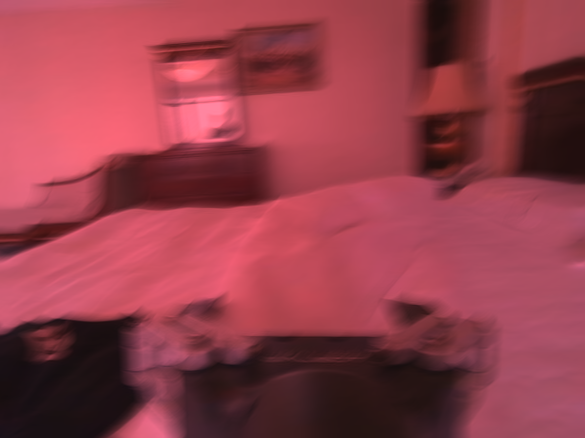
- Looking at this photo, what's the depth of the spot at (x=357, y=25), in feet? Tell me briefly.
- 11.0 ft, roughly.
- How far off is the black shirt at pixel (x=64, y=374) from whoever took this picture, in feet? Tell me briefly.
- Roughly 1.5 ft.
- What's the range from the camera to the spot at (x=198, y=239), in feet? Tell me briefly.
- 3.9 ft or so.
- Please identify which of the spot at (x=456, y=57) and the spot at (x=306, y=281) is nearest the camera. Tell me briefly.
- Going with the spot at (x=306, y=281).
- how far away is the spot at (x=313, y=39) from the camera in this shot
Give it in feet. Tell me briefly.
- 11.1 ft from the camera.
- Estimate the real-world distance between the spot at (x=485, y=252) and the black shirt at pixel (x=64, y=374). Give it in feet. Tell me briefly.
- Close to 3.5 ft.
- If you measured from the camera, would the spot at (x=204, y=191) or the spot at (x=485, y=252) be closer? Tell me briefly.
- the spot at (x=485, y=252)
